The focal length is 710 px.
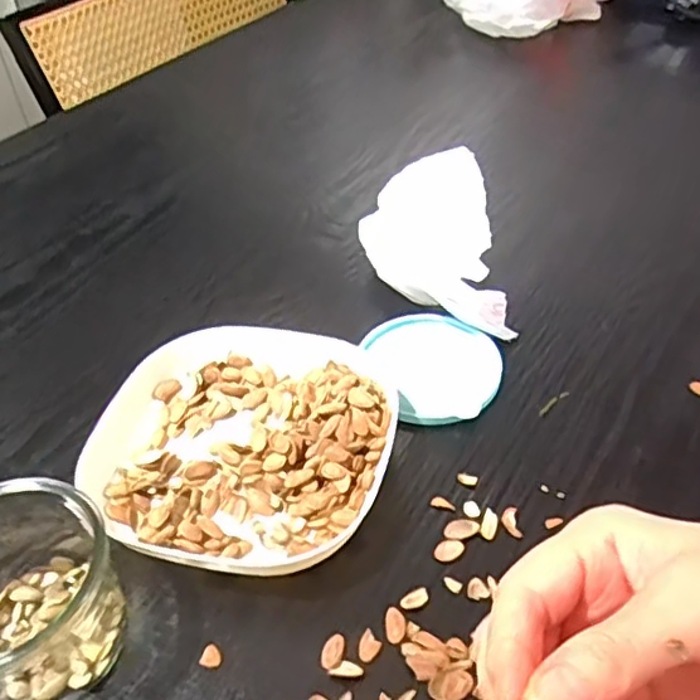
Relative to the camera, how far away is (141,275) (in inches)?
19.55

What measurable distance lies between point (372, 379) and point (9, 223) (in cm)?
33.3

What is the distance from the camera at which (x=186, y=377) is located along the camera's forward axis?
39.8 cm

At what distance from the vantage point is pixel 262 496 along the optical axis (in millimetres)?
345

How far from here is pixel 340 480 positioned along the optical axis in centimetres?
33.9

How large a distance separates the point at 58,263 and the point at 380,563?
12.85 inches

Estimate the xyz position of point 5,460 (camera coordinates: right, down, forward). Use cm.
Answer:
(-18.3, 5.9, 37.7)

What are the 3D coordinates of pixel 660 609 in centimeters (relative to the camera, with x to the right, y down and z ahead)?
(8.9, 7.4, 20.3)

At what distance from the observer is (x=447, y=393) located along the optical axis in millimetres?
386

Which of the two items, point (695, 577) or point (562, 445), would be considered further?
point (562, 445)

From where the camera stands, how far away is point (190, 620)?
0.31 m

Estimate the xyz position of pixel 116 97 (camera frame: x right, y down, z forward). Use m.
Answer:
(-0.238, -0.257, 0.724)

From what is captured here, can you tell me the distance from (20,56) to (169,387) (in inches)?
23.93

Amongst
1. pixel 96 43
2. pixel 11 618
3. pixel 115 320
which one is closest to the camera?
pixel 11 618

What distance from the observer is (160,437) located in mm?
377

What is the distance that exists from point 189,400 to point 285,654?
5.94 inches

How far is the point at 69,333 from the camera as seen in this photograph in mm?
453

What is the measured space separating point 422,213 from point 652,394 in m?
0.18

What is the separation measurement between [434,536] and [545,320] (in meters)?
0.17

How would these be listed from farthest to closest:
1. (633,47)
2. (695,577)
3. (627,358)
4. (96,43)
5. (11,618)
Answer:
1. (96,43)
2. (633,47)
3. (627,358)
4. (11,618)
5. (695,577)

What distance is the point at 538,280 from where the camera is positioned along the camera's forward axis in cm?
46.1

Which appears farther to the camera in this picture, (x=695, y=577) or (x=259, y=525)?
(x=259, y=525)

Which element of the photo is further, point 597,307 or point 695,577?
point 597,307
